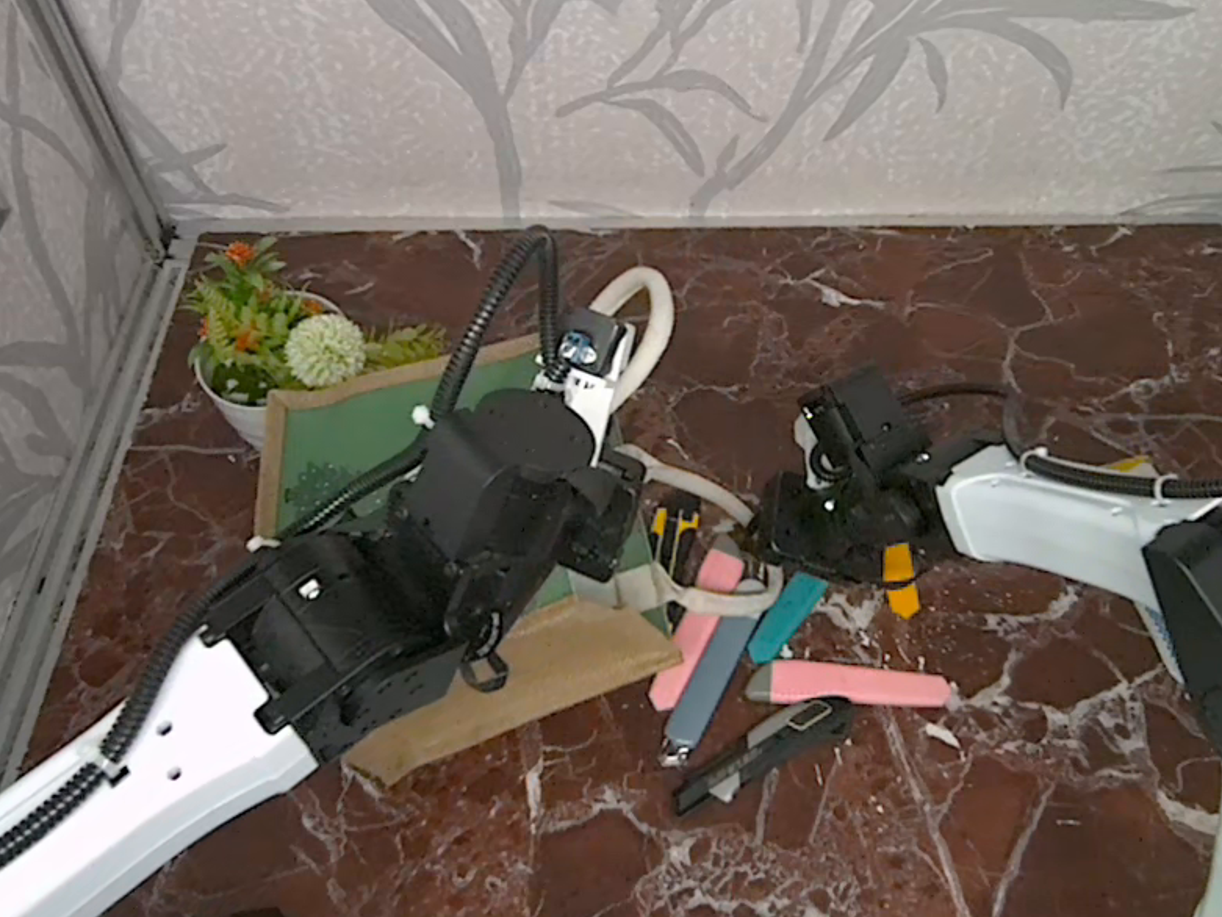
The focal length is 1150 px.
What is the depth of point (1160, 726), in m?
0.89
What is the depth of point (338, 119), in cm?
116.9
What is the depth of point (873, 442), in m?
0.79
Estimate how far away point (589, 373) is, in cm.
58.2
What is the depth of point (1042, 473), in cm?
64.4
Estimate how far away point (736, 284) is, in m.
1.19
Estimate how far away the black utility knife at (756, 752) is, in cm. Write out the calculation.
True size ≈ 15.3 cm
Edges: (670, 806), (843, 699)
Size in pixels = √((843 − 670)² + (806 − 699)²) = 203 px
Depth = focal length × true size / size in pixels = 1150 × 15.3 / 203 = 86.7 cm
